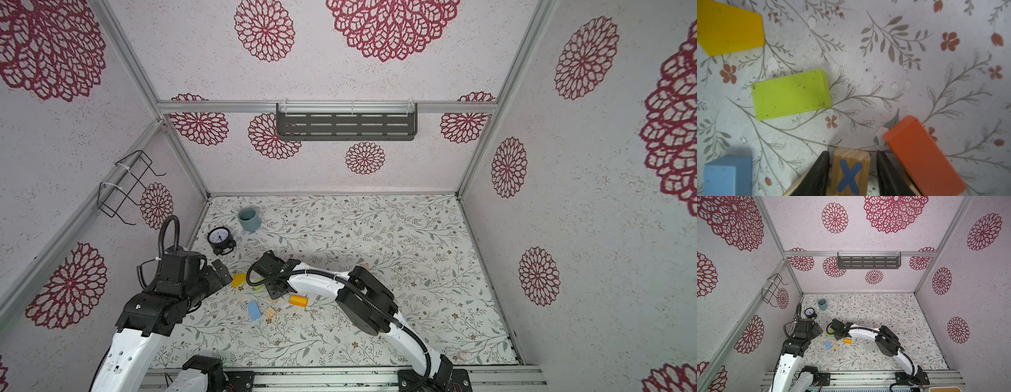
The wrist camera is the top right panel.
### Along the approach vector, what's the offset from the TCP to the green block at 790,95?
~1.7 cm

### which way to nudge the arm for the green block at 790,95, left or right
left

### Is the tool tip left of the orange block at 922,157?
yes

